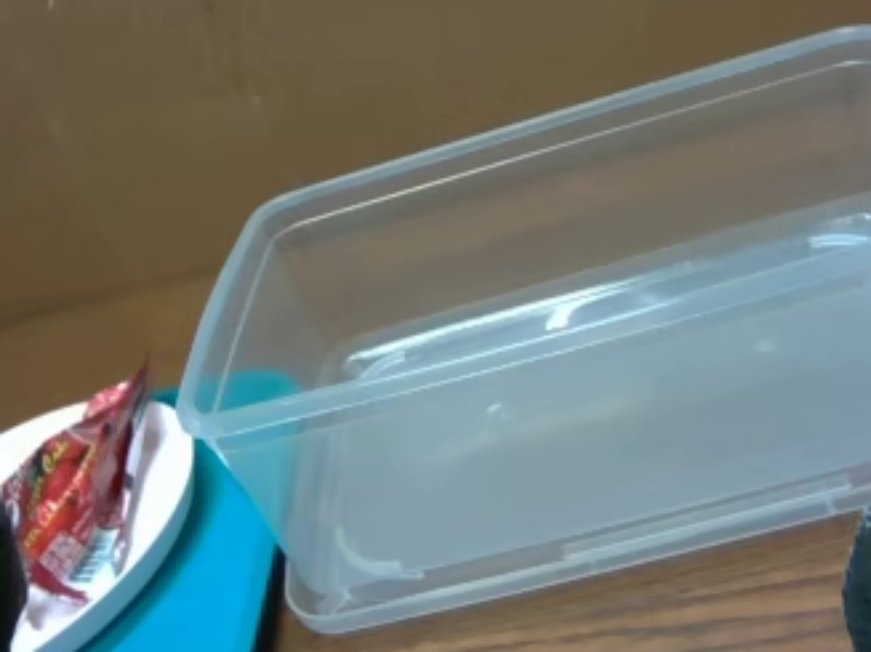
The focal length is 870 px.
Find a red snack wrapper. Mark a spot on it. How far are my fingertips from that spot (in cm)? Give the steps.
Where the fingertips would meet: pixel (427, 547), depth ≈ 9.5 cm
Red snack wrapper: pixel (67, 498), depth ≈ 38.1 cm
Ahead = object depth - fingertip depth = 38.1 - 9.5 = 28.6 cm
Right of the fingertips ≈ -16.0 cm
Down from the fingertips ≈ 8.4 cm
Total distance = √(ahead² + right² + down²) = √(28.6² + (-16.0)² + 8.4²) = 33.8 cm
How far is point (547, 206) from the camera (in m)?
0.439
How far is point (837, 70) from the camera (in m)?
0.404
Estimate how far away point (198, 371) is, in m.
0.307
